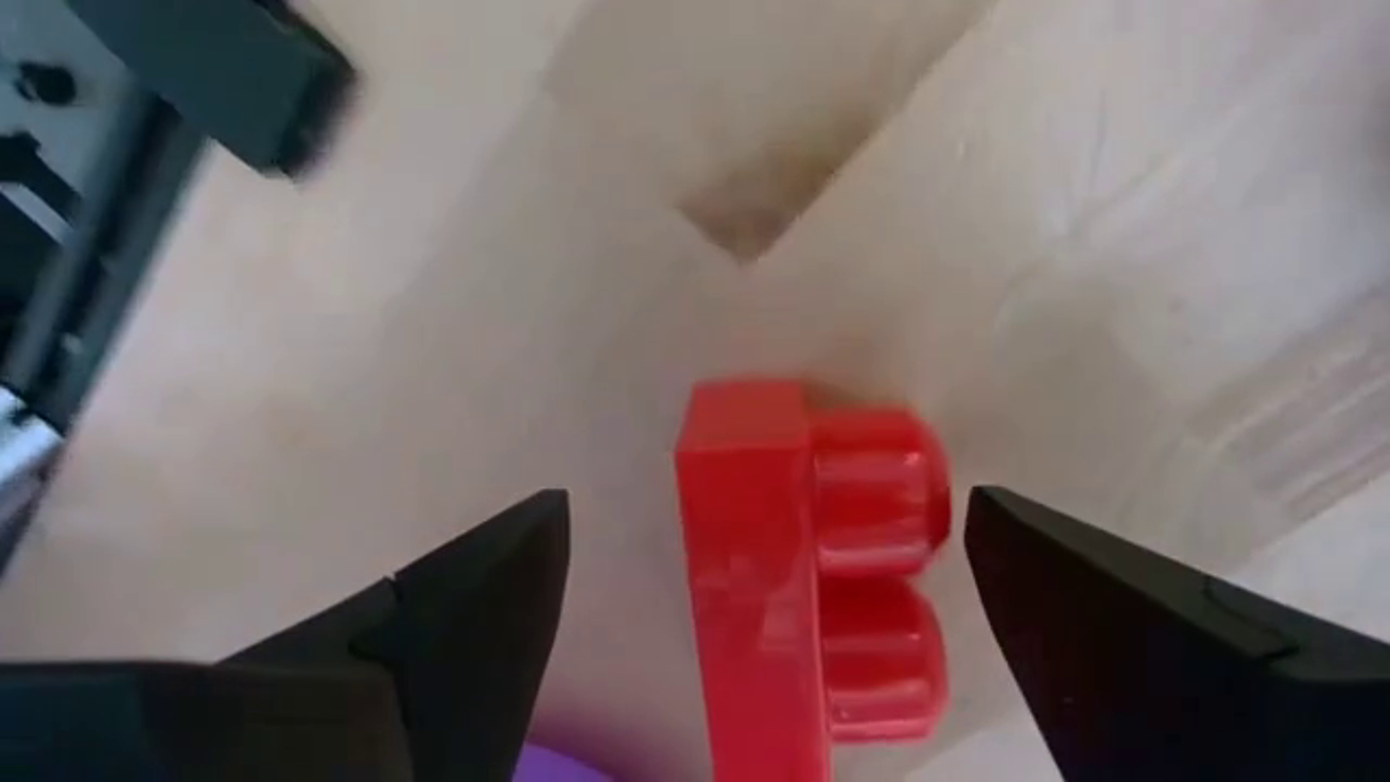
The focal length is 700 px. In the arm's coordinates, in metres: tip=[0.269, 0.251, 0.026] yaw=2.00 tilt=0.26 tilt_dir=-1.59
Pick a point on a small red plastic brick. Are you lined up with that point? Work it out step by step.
Small red plastic brick: pixel (800, 572)
Spot straight below the gripper: (765, 514)
Error right in the image ≈ 0.006 m
Error up in the image ≈ -0.004 m
Image right, in the arm's axes = (cos(yaw), sin(yaw)) = (cos(2.00), sin(2.00)) = (-0.416, 0.909)
Image up, in the arm's axes = (-sin(yaw), cos(yaw)) = (-0.909, -0.416)
Move = error right · image right + error up · image up = 0.006 · (-0.416, 0.909) + (-0.004) · (-0.909, -0.416) = (0.001, 0.007) m
New position = tip + move = (0.269, 0.251) + (0.001, 0.007) = (0.270, 0.258) m
Length of the move = √(0.001² + 0.007²) = 0.007 m
Lined up (within 0.02 m)? 0.007 < 0.02, so yes
